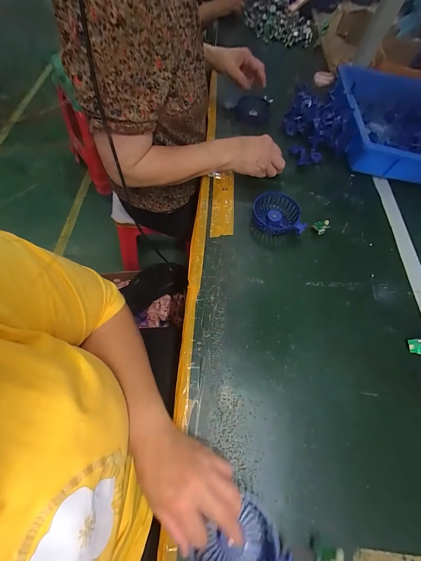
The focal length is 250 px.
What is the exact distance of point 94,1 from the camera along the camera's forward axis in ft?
0.944

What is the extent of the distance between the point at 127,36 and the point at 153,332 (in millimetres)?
484

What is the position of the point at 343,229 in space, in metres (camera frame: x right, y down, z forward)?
(0.263, -0.100, 0.486)

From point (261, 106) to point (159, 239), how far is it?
2.353ft

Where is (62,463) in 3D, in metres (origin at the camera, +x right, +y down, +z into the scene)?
(-0.122, 0.151, 0.204)

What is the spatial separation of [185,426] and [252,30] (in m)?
1.129

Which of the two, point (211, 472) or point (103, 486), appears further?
point (211, 472)

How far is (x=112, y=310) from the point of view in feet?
1.127

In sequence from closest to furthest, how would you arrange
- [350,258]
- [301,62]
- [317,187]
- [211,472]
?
[211,472], [350,258], [317,187], [301,62]

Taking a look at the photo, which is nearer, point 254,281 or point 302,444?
point 302,444

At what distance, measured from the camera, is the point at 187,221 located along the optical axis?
64.3 cm

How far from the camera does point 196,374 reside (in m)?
0.358

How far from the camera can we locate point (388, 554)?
278 mm

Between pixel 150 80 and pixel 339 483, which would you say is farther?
pixel 150 80

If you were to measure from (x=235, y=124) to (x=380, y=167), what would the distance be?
355 millimetres

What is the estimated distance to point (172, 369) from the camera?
1.669 feet

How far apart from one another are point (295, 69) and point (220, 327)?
996 millimetres

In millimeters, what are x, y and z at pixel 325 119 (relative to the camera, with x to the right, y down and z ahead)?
(269, -377, 578)

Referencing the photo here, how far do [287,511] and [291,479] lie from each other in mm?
31

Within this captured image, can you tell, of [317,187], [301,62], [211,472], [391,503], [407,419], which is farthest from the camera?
[301,62]

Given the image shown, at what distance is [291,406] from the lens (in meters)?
0.344

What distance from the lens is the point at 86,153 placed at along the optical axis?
1.174 meters

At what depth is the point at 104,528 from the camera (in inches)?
8.78
